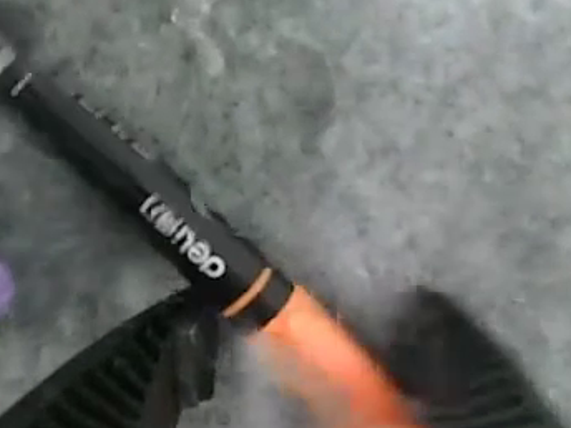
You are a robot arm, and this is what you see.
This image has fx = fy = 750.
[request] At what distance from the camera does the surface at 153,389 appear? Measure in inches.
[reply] roughly 4.1 in
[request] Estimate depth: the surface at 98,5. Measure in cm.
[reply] roughly 11.4 cm
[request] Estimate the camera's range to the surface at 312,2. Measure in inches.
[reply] roughly 4.8 in
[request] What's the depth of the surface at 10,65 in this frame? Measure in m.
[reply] roughly 0.108 m
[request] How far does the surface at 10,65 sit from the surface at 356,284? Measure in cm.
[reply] roughly 6.4 cm
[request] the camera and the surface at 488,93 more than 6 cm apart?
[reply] yes
